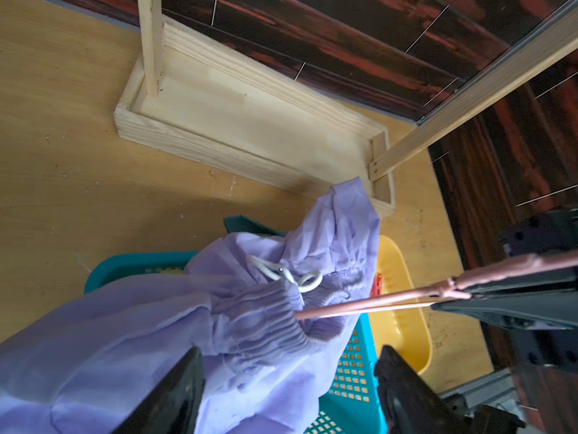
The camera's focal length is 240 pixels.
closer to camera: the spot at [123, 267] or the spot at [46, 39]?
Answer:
the spot at [123, 267]
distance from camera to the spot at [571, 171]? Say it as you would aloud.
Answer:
twenty-one inches
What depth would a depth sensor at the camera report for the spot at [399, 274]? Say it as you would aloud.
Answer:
twenty inches
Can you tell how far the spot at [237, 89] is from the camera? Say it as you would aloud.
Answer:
twenty-one inches
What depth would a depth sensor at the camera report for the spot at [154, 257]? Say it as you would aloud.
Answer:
eleven inches
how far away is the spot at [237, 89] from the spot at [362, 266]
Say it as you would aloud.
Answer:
seventeen inches
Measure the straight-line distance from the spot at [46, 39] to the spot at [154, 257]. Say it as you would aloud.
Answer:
sixteen inches
